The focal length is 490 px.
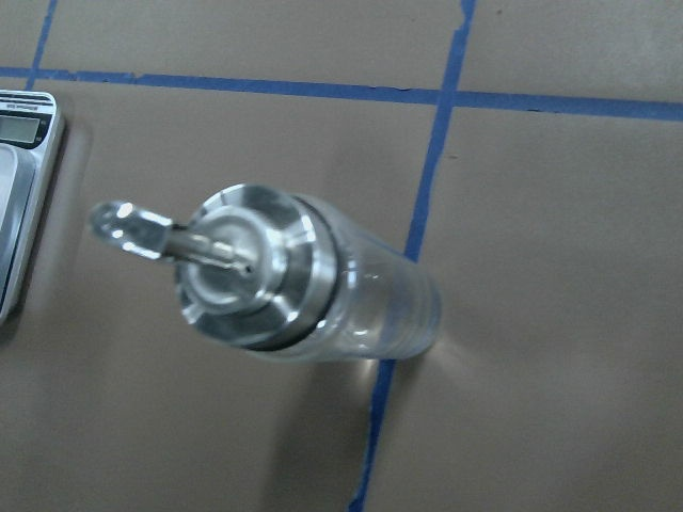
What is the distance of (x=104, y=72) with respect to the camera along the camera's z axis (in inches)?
16.76

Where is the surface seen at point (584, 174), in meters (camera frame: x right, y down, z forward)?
(0.134, -0.044, 0.274)

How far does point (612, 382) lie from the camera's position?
0.833 ft

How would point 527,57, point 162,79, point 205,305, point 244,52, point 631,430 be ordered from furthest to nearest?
point 162,79, point 244,52, point 527,57, point 631,430, point 205,305

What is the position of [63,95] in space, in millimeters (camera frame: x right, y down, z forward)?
(-250, -142, 440)

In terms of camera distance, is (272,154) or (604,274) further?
(272,154)

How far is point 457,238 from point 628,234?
89 mm

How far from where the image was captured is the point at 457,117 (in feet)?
1.001

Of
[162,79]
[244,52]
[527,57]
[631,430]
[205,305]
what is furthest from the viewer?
[162,79]

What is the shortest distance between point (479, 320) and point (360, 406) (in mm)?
89

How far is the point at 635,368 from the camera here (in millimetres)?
251

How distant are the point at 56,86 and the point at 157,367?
28.0 centimetres

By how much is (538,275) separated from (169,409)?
0.858ft

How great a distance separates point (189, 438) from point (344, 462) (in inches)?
4.49

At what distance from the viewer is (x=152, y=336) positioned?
0.364 metres

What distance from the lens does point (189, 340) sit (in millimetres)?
351

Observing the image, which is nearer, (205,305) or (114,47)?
(205,305)

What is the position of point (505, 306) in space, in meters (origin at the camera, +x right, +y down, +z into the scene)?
(0.092, 0.029, 0.278)

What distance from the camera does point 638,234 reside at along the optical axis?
0.852 ft

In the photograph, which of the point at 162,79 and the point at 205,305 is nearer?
the point at 205,305

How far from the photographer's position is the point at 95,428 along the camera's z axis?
1.210 feet

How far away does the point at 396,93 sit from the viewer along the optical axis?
32.3cm

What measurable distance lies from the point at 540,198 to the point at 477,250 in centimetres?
4.5
